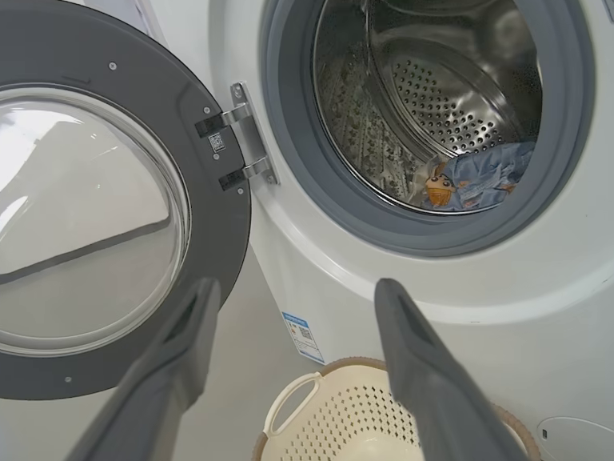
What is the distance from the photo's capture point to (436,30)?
546mm

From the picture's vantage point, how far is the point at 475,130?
57.6 centimetres

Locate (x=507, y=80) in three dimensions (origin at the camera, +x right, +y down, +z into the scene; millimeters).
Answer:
(257, -193, 514)

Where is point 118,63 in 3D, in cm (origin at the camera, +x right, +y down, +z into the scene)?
(-18.4, -16.4, 37.2)

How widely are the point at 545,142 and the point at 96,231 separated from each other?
0.404 m

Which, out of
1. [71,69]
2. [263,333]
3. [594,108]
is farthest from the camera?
[263,333]

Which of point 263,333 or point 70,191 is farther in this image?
point 263,333

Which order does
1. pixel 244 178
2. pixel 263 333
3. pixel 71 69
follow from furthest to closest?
1. pixel 263 333
2. pixel 244 178
3. pixel 71 69

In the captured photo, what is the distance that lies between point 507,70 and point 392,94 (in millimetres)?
185

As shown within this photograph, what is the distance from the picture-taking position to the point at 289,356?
2.682ft

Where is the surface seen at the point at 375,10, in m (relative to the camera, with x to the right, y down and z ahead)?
(0.101, -0.326, 0.582)

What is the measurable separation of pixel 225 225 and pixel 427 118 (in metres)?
0.366

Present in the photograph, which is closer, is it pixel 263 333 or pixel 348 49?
pixel 348 49

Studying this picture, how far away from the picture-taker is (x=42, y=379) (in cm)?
39.9

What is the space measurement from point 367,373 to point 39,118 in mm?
469

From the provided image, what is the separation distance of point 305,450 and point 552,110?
0.478m

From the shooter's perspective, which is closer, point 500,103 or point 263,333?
point 500,103

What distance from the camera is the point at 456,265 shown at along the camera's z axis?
1.315 ft

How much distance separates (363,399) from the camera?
546 millimetres

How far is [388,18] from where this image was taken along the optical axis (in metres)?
0.580

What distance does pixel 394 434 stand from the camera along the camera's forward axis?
549 millimetres

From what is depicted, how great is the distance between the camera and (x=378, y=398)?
1.759 ft

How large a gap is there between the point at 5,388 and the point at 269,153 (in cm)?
37.9
